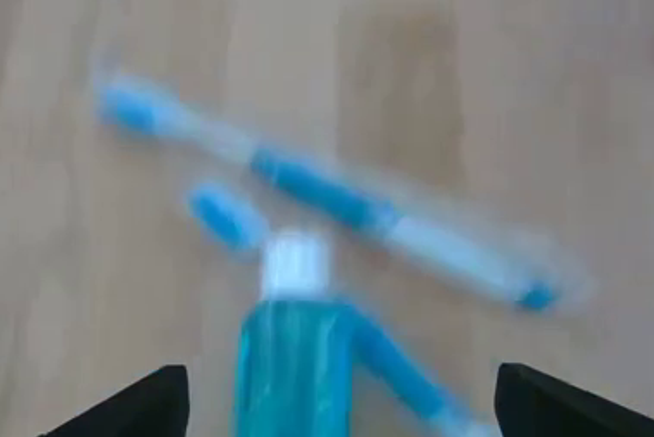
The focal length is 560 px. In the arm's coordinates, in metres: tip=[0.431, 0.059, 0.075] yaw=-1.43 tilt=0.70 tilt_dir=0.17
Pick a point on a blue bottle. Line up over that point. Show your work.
Blue bottle: at (292, 399)
Spot straight below the gripper: (327, 420)
Gap right in the image ~ -0.011 m
Gap up in the image ~ 0.007 m
Image right, in the arm's axes = (cos(yaw), sin(yaw)) = (cos(-1.43), sin(-1.43)) = (0.140, -0.990)
Image up, in the arm's axes = (-sin(yaw), cos(yaw)) = (0.990, 0.140)
Move = gap right * image right + gap up * image up = -0.011 * (0.140, -0.990) + 0.007 * (0.990, 0.140) = (0.005, 0.012) m
Target = tip + move = (0.431, 0.059) + (0.005, 0.012) = (0.436, 0.071) m
Distance to move = sqrt(0.005**2 + 0.012**2) = 0.013 m
Lined up before moving (within 0.02 m)? 0.013 < 0.02, so yes
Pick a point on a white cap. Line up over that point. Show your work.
White cap: at (295, 251)
Spot straight below the gripper: (327, 420)
Gap right in the image ~ -0.010 m
Gap up in the image ~ 0.060 m
Image right, in the arm's axes = (cos(yaw), sin(yaw)) = (cos(-1.43), sin(-1.43)) = (0.140, -0.990)
Image up, in the arm's axes = (-sin(yaw), cos(yaw)) = (0.990, 0.140)
Move = gap right * image right + gap up * image up = -0.010 * (0.140, -0.990) + 0.060 * (0.990, 0.140) = (0.058, 0.018) m
Target = tip + move = (0.431, 0.059) + (0.058, 0.018) = (0.489, 0.077) m
Distance to move = sqrt(0.058**2 + 0.018**2) = 0.061 m
Lined up before moving (within 0.02 m)? 0.061 >= 0.02, so no
